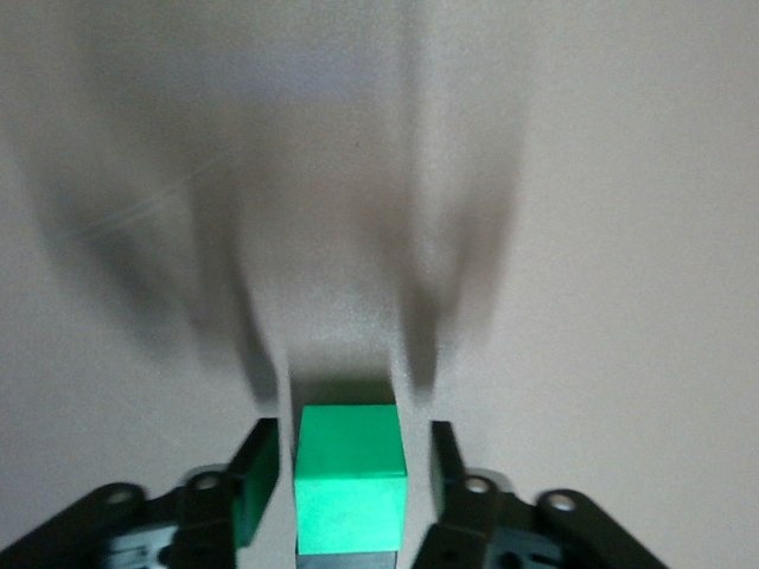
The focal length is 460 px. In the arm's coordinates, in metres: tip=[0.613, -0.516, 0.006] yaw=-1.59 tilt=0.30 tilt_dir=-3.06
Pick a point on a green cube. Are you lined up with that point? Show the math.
Green cube: at (351, 477)
Going straight down, the gripper lands at: (354, 463)
Gap right in the image ≈ 0.002 m
Gap up in the image ≈ 0.023 m (measured in the arm's xy plane; from this camera angle, the point appears below the landing spot)
Image right, in the arm's axes = (cos(yaw), sin(yaw)) = (cos(-1.59), sin(-1.59)) = (-0.019, -1.000)
Image up, in the arm's axes = (-sin(yaw), cos(yaw)) = (1.000, -0.019)
Move = gap right × image right + gap up × image up = 0.002 × (-0.019, -1.000) + 0.023 × (1.000, -0.019) = (0.023, -0.002) m
Goal = tip + move = (0.613, -0.516) + (0.023, -0.002) = (0.636, -0.518) m
Length of the move = √(0.023² + (-0.002)²) = 0.023 m
Lined up (within 0.02 m)? 0.023 ≥ 0.02, so no
